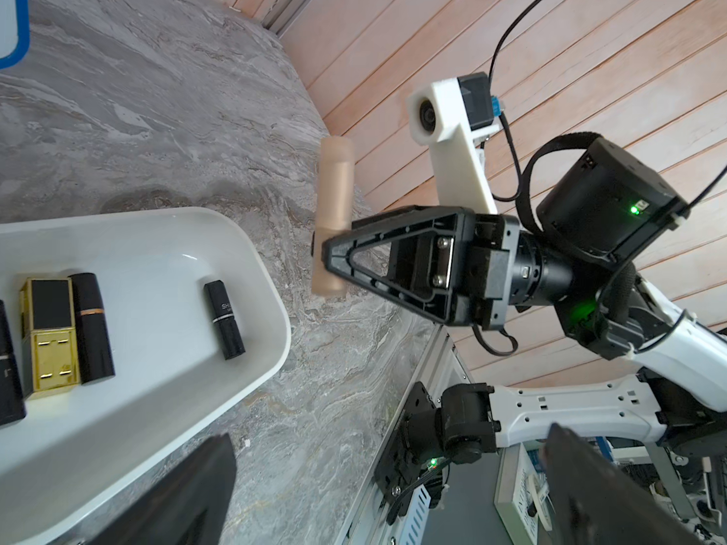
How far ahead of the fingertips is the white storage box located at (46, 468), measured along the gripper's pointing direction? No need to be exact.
About 3 inches
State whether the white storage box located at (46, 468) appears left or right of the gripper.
Left
